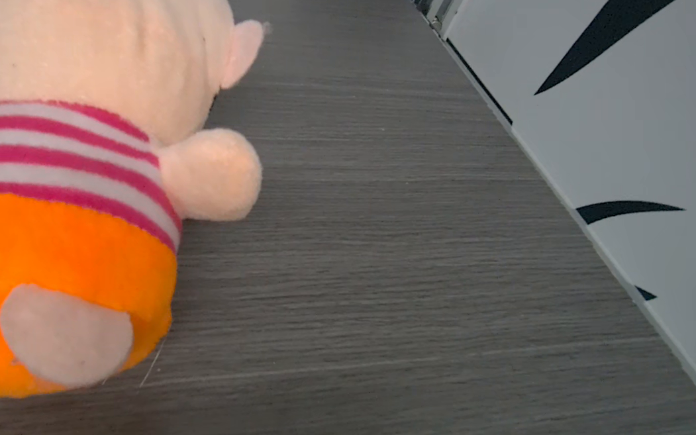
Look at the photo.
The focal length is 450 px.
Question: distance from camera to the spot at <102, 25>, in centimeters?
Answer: The camera is 12.9 cm from the spot at <102, 25>.

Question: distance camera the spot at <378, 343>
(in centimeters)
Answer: Approximately 19.8 cm.

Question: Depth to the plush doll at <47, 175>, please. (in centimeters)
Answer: Roughly 10.5 cm from the viewpoint.

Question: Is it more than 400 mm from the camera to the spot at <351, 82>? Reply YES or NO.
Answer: NO

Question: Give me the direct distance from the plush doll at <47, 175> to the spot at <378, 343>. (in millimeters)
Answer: Roughly 144 mm.

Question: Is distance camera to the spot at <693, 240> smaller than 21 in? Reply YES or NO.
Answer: YES

